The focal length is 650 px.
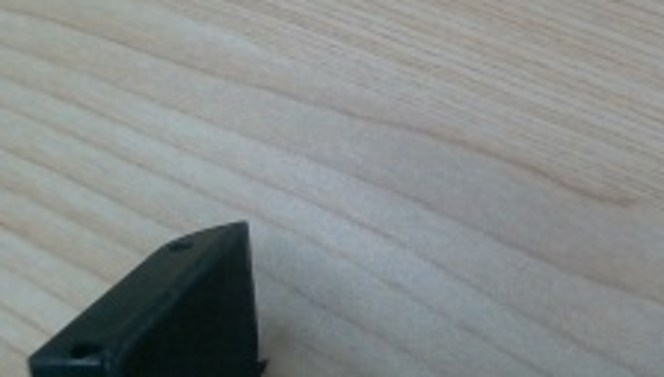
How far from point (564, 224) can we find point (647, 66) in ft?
0.133

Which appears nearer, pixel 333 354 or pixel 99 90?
pixel 333 354

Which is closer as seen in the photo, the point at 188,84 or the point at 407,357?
the point at 407,357

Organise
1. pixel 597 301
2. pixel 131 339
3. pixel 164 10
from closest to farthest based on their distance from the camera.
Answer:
pixel 131 339
pixel 597 301
pixel 164 10

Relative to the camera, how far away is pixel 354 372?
0.099 metres

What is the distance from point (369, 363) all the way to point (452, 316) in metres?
0.015

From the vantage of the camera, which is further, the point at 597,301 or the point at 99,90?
the point at 99,90

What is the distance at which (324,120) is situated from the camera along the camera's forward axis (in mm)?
126

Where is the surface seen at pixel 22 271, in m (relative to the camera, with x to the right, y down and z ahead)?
(-0.051, 0.014, 0.118)

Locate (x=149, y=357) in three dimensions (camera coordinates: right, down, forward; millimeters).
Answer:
(-18, 17, 68)

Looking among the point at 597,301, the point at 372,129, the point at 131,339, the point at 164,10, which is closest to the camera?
the point at 131,339

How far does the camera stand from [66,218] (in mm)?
122

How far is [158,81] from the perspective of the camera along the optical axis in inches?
5.38

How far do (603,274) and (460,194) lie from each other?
2.8cm

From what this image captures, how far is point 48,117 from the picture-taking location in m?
0.136

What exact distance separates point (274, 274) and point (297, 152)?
24mm

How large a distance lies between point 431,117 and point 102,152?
6.1cm

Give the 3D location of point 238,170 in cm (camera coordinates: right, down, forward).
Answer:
(-1.6, -0.3, 12.2)

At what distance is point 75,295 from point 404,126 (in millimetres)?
63

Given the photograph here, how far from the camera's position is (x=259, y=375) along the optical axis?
101mm

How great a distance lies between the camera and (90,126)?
0.133 meters

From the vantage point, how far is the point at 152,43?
0.142 m

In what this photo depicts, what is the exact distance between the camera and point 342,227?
113 mm
